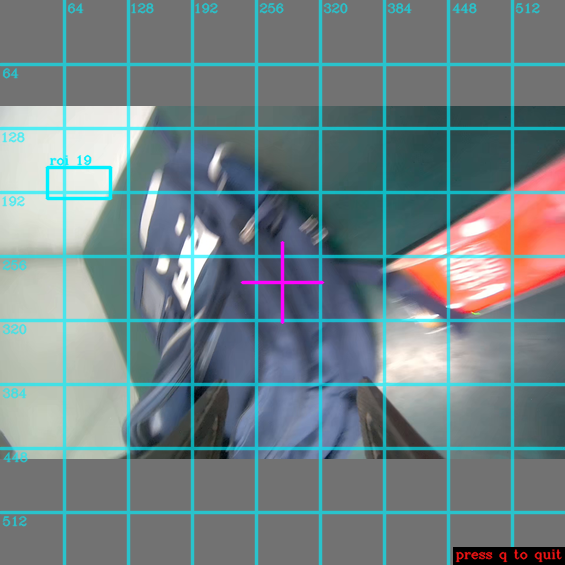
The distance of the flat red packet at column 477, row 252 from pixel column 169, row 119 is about 50.3 cm.
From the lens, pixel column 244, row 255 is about 22.4 cm away.
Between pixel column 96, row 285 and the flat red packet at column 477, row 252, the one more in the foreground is the flat red packet at column 477, row 252.
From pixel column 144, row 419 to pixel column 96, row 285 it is 67.5 cm.
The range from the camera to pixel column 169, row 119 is 36.3 cm.
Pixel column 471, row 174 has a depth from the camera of 18.6 cm.
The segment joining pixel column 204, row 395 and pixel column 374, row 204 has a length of 23.4 cm.
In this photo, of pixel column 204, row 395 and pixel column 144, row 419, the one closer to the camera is pixel column 204, row 395.
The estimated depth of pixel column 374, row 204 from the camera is 22.8 cm.
